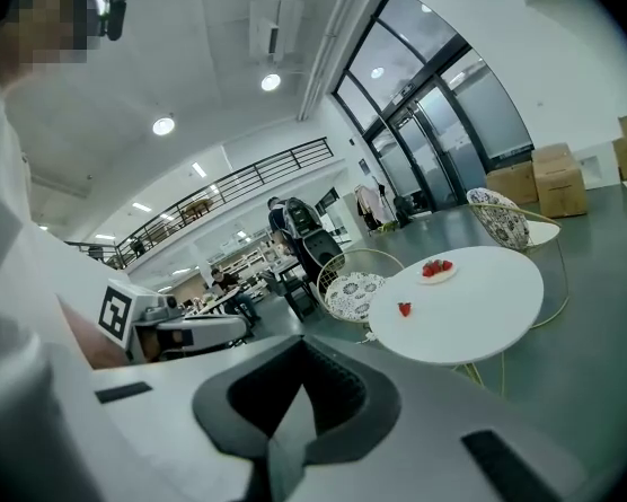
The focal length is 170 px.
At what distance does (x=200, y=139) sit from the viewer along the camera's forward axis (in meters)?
3.784

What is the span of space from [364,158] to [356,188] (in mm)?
913

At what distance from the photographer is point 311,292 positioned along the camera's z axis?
2.546m

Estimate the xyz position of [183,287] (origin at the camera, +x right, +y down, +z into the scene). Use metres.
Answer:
(-4.017, 1.101, 4.389)

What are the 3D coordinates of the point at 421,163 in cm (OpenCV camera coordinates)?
(254.5, -207.9, 341.7)

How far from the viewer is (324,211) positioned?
6.134 metres

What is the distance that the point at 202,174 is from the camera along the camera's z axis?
4.403 metres

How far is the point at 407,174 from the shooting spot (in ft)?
12.894

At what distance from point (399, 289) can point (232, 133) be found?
19.354ft

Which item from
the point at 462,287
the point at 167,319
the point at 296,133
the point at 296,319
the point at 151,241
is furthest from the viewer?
the point at 296,133

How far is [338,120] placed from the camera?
4426 millimetres

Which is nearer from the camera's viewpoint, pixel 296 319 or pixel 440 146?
pixel 296 319

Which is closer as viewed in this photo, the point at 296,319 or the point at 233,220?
the point at 296,319

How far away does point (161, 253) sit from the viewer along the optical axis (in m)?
3.922

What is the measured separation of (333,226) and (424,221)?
9.935 ft

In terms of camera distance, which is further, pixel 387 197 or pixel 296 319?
pixel 387 197

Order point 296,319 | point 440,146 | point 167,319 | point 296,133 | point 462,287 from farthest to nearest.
point 296,133 → point 440,146 → point 296,319 → point 462,287 → point 167,319

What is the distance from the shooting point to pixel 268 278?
2.242 meters

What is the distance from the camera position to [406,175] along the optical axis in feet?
13.049

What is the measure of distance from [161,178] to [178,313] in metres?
6.143

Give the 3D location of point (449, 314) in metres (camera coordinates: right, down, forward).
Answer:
(0.319, 0.145, 0.325)

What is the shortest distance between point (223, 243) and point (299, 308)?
3.410m

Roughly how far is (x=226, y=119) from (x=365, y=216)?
16.406 feet
